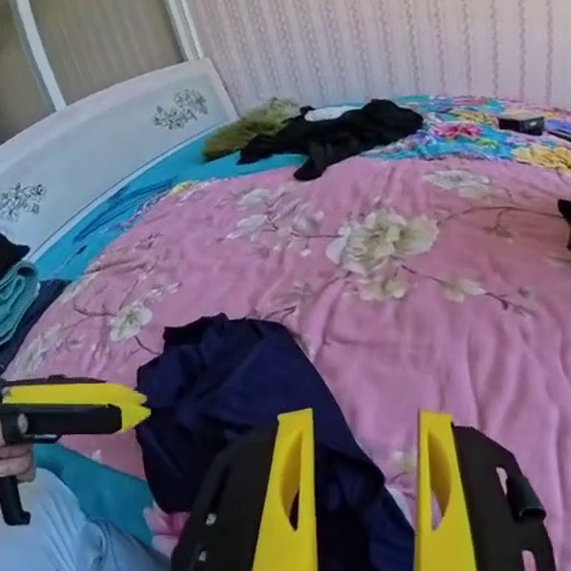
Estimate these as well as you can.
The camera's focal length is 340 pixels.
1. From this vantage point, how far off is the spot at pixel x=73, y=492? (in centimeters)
approx. 38 cm
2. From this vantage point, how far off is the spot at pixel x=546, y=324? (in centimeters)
approx. 28 cm
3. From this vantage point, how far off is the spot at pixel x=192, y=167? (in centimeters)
approx. 136 cm
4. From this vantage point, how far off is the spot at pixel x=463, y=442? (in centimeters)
approx. 8 cm
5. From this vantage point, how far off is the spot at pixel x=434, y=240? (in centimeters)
approx. 45 cm
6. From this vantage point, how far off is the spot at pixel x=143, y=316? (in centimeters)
approx. 51 cm
